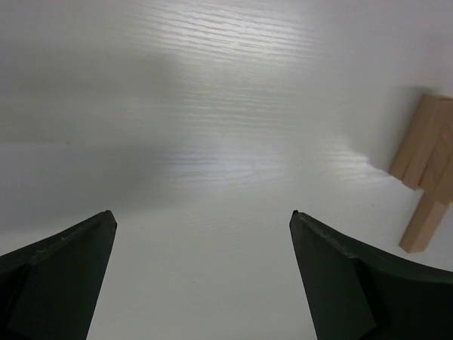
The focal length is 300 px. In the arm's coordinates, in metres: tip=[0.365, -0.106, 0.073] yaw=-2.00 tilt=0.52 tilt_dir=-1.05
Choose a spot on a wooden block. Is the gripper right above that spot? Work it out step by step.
Wooden block: pixel (430, 211)
Where the gripper would land: (174, 168)
Error right in the image ≈ 0.269 m
Error up in the image ≈ -0.086 m
Image right, in the arm's axes = (cos(yaw), sin(yaw)) = (cos(-2.00), sin(-2.00)) = (-0.416, -0.909)
Image up, in the arm's axes = (-sin(yaw), cos(yaw)) = (0.909, -0.416)
Move = error right × image right + error up × image up = 0.269 × (-0.416, -0.909) + (-0.086) × (0.909, -0.416) = (-0.190, -0.209) m
Goal = tip + move = (0.365, -0.106) + (-0.190, -0.209) = (0.175, -0.315) m
Length of the move = √((-0.190)² + (-0.209)²) = 0.282 m
Lined up (within 0.02 m)? 0.282 ≥ 0.02, so no
